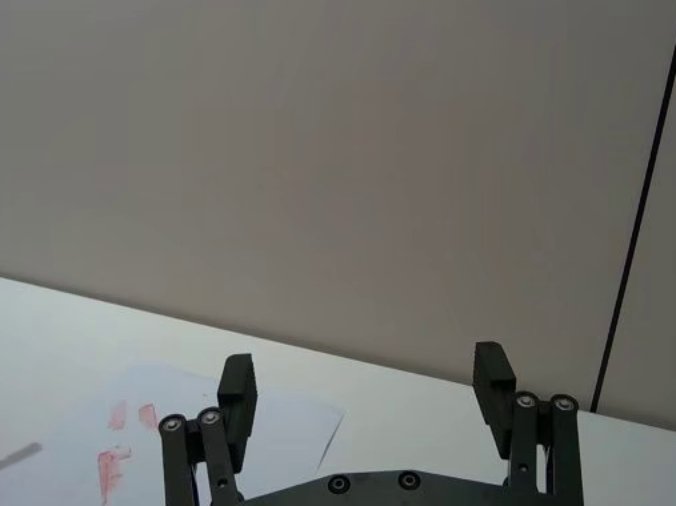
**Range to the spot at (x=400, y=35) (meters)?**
Around 0.407 meters.

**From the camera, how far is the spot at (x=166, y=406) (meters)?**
Looks like 0.425 meters.

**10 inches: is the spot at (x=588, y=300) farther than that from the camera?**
yes

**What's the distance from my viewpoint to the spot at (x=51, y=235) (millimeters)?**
Close to 572 millimeters.

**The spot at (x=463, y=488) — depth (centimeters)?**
About 10.1 centimeters from the camera.

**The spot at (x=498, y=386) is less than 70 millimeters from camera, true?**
no

